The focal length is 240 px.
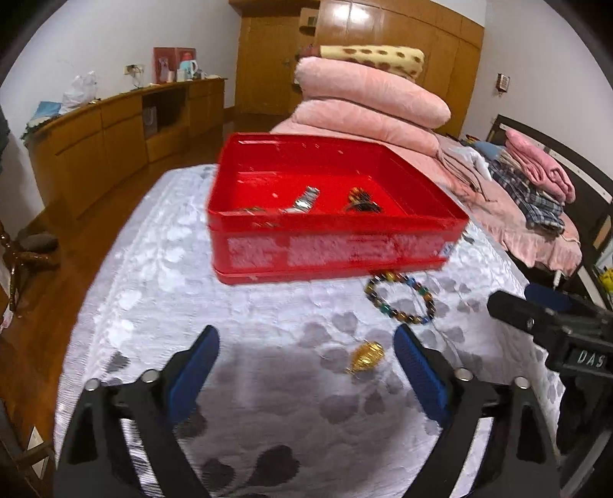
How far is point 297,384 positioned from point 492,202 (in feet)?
3.251

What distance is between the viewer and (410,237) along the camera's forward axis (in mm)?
189

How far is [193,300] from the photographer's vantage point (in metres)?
0.170

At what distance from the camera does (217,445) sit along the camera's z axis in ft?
0.320

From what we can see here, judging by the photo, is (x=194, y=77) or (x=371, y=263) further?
(x=194, y=77)

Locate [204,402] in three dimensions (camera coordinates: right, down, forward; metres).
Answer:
(-0.063, 0.087, 0.116)

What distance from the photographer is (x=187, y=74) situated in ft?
4.643

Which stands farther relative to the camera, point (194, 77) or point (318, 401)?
point (194, 77)

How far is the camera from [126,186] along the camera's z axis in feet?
3.832

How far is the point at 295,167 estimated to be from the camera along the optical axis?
353 mm

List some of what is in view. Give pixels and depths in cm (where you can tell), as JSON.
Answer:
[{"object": "dark bead bracelet", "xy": [362, 201]}, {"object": "gold pendant", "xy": [366, 357], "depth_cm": 14.9}, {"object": "red tin box", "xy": [337, 224], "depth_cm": 16.5}, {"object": "wooden cabinet", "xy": [115, 146]}, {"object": "multicoloured bead bracelet", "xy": [400, 299]}, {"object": "metal watch", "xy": [307, 199], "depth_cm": 28.8}]

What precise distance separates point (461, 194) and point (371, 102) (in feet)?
1.613

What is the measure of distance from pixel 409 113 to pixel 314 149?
698 millimetres

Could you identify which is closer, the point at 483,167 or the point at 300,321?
the point at 300,321

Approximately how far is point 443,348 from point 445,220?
0.112m

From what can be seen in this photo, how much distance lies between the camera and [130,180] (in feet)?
4.018

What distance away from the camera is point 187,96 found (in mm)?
1511

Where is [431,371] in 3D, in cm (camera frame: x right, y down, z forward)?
(4.4, 3.9, 6.8)
